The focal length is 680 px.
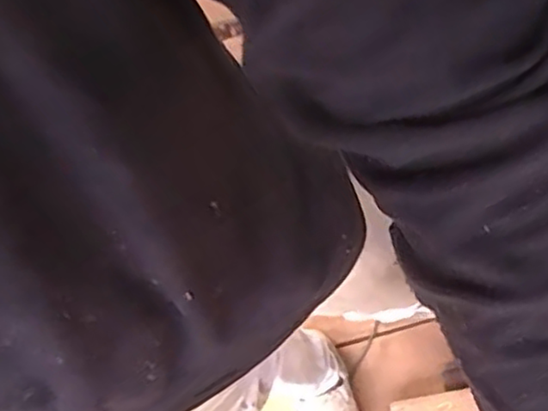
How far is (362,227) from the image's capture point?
0.606m

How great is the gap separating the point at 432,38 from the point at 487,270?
0.237 feet

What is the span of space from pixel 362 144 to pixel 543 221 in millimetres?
61

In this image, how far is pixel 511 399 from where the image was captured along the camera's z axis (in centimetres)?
21.5

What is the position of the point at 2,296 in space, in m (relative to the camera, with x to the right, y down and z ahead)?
(-0.085, 0.032, 0.256)

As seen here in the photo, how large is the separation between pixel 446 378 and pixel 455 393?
0.064 metres

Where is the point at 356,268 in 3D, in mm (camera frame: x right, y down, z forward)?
(76, 57, 620)

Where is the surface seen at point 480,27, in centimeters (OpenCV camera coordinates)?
(5.5, -4.8, 17.9)

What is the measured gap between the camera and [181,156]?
29.4 centimetres

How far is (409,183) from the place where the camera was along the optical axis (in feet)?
0.714

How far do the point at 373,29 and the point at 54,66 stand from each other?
0.304ft

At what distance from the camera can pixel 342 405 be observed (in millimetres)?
1127

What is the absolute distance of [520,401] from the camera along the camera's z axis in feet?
0.695

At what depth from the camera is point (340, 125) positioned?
0.219m

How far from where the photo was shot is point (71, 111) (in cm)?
23.6

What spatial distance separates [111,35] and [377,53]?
0.086m

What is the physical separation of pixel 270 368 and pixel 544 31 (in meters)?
0.767

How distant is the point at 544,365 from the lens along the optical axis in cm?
20.3
